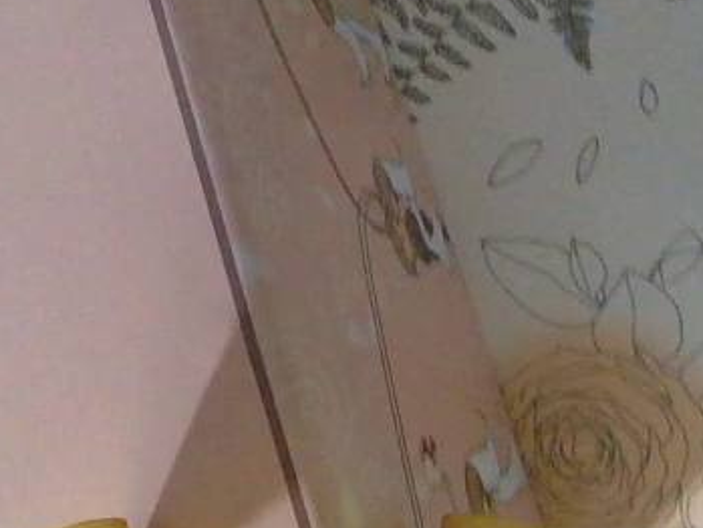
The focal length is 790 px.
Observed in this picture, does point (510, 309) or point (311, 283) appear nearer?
point (311, 283)

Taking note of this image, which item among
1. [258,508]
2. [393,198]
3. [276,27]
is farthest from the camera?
[393,198]

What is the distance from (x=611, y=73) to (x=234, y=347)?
0.099 metres

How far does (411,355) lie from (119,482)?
0.158 feet

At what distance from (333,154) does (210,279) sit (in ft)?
0.127

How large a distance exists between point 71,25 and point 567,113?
3.79 inches

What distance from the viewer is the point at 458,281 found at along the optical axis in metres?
0.157

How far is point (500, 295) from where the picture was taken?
16.0 cm

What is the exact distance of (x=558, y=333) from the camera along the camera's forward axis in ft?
0.512

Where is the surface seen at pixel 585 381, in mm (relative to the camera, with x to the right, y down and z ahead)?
(44, 22, 155)

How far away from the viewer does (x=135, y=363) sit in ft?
0.301

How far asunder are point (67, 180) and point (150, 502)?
0.040m

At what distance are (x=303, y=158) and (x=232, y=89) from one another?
16 millimetres

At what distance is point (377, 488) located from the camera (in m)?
0.094

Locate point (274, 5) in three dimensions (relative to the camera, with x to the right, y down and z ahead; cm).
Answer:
(-1.2, -3.9, 11.8)

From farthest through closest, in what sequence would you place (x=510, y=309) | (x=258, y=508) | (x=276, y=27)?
(x=510, y=309)
(x=276, y=27)
(x=258, y=508)

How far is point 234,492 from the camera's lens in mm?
86

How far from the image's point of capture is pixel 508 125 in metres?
0.158

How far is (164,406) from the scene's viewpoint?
90 millimetres

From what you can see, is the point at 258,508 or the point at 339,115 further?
the point at 339,115

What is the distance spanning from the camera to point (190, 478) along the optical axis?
89 millimetres

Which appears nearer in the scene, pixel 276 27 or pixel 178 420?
pixel 178 420

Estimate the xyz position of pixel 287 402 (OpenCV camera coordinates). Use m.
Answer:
(-0.007, 0.015, 0.085)
